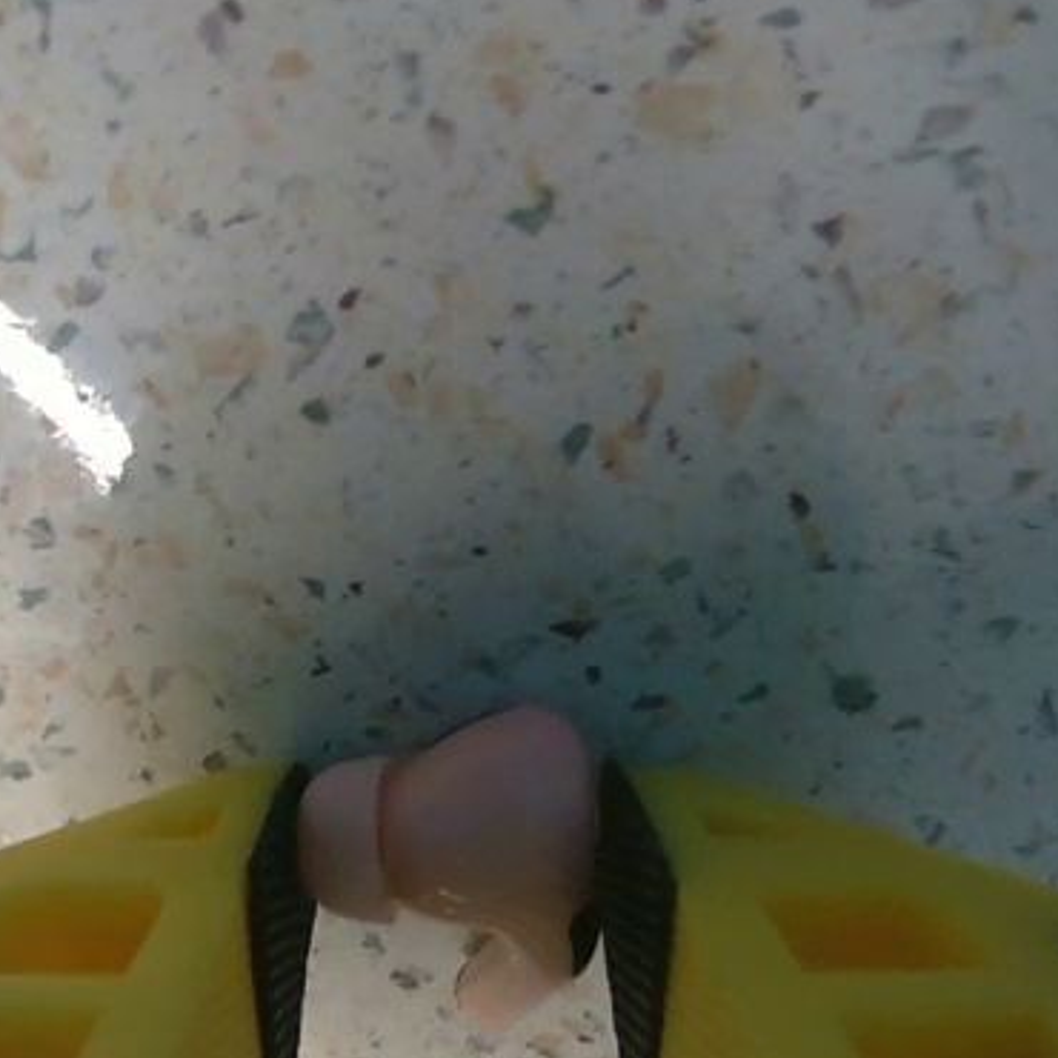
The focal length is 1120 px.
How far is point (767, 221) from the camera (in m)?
0.076
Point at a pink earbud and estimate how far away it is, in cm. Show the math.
Pixel: (470, 833)
Edges: (359, 917), (594, 842)
Size in pixels = sqrt((594 - 359)^2 + (917 - 842)^2) = 247 px
Actual size: about 1.9 cm
Distance = focal length * actual size / size in pixels = 1120 * 1.9 / 247 = 8.6 cm
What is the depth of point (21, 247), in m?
0.079
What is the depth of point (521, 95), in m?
0.074
